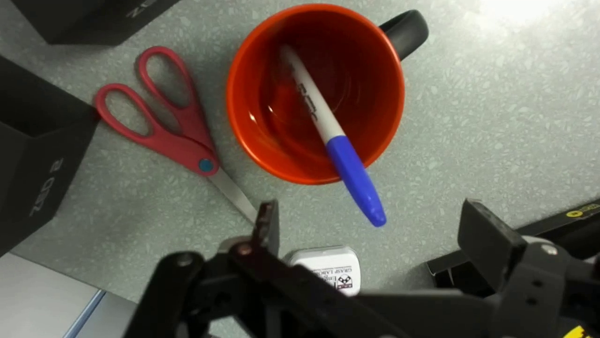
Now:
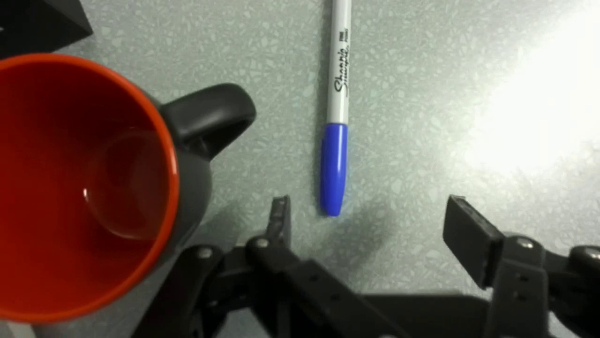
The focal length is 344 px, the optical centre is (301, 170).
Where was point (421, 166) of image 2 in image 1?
[521, 42]
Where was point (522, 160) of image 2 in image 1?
out of view
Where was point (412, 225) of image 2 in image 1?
[510, 91]
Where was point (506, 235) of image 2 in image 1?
on the gripper
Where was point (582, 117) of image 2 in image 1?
out of view
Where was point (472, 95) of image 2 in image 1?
out of view
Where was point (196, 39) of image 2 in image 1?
out of view
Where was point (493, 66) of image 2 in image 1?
out of view
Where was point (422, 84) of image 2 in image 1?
out of view
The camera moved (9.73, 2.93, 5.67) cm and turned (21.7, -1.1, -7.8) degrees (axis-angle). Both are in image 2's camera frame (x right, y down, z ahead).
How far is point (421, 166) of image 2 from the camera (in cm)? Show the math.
Same point in image 1: (521, 42)
Lens distortion: small
Without the rotation = (521, 42) rotated by (-21.7, 1.1, 7.8) degrees = (526, 206)
Disparity in x = 526 − 421 = 105 px
Pixels from centre = 526 − 301 = 225 px
Depth = (focal length × move right − pixels from centre × move ahead) ÷ disparity = (344 × 9.73 − 225 × 5.67) ÷ 105 = (3347.12 − 1275.75) ÷ 105 = 2071.37 ÷ 105 = 19.7 cm
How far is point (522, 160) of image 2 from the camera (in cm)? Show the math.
Same point in image 1: out of view, so can't triangulate
Depth ≈ 19.8 cm
